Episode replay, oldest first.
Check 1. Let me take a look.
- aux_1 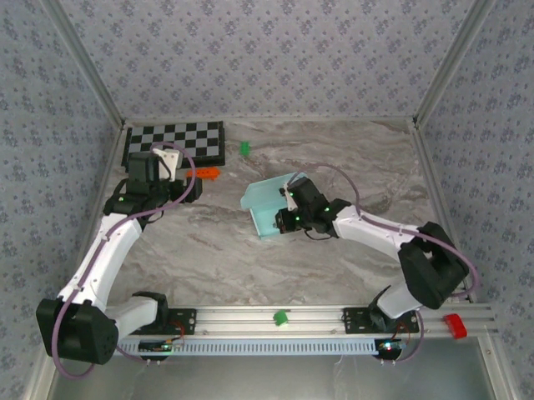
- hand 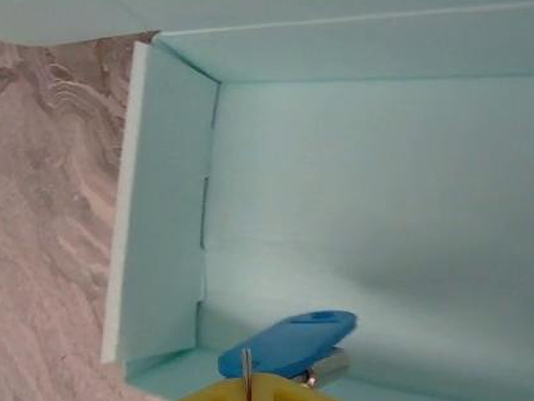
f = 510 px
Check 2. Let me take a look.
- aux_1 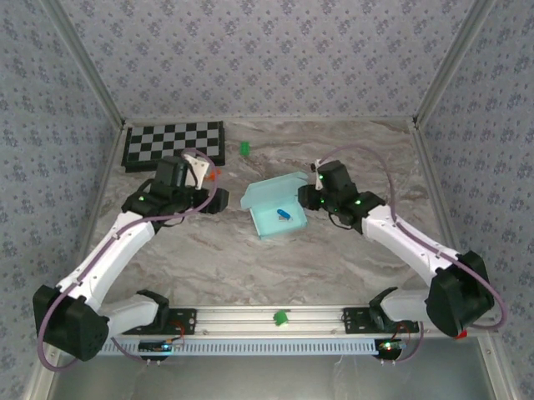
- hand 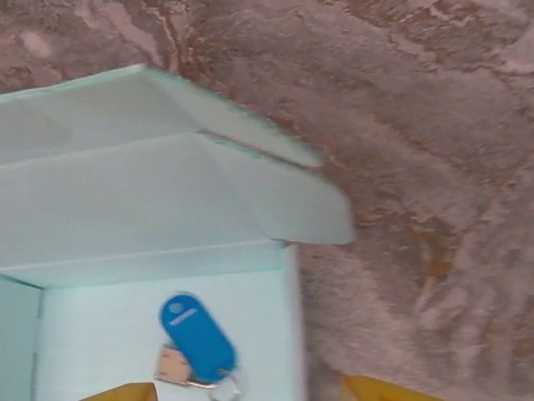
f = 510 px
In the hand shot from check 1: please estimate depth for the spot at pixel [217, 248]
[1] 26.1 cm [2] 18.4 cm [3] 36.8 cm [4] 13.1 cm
2

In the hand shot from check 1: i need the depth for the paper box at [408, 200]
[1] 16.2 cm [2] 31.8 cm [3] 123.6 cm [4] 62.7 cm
1

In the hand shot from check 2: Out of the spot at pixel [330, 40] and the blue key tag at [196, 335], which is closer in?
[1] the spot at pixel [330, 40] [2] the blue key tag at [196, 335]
2

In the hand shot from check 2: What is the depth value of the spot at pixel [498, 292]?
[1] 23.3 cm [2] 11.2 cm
1

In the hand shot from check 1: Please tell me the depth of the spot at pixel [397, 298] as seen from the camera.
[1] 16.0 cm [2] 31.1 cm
1

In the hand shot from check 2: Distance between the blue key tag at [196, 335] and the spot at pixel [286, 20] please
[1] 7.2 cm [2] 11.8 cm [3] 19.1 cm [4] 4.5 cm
3

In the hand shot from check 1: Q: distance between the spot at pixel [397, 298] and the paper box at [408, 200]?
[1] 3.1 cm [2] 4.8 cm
1

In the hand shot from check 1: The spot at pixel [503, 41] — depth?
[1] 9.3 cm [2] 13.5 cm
2

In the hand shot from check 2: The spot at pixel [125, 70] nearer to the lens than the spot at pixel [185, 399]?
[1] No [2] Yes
2

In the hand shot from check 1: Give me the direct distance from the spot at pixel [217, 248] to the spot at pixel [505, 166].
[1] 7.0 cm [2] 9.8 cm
2

